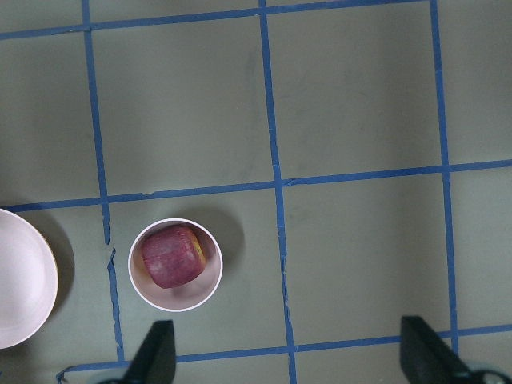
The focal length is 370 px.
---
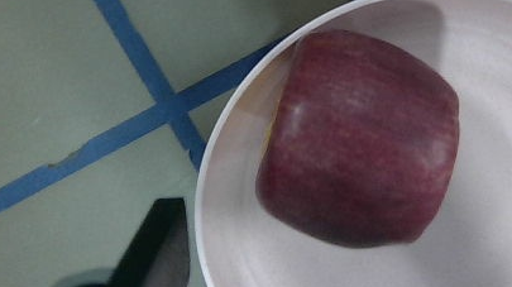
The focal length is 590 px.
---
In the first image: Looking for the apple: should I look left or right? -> left
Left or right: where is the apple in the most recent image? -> right
